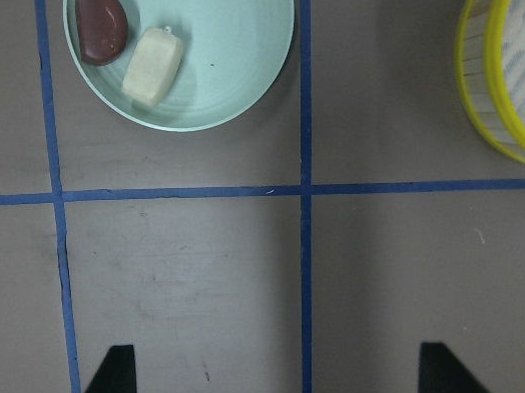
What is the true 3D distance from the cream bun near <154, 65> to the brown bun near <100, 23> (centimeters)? 5.5 cm.
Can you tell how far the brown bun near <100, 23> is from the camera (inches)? 15.2 in.
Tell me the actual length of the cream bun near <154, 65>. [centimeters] 7.1 cm.
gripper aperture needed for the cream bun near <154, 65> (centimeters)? 3.9 cm.
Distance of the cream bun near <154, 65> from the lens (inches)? 15.6 in.
